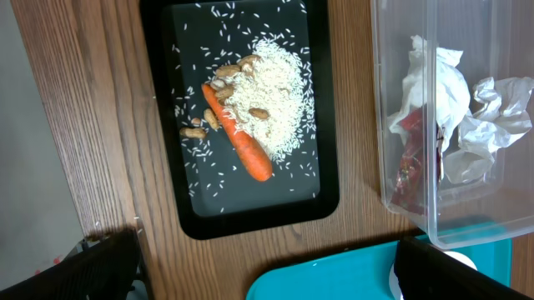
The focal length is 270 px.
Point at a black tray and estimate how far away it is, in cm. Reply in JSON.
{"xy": [297, 198], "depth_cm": 35.6}
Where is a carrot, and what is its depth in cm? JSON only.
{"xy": [254, 159], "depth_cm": 31.2}
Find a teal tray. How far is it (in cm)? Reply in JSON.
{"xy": [347, 275], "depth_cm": 39.0}
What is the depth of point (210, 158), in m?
0.324
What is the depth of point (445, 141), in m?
0.333
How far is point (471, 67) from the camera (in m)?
0.361
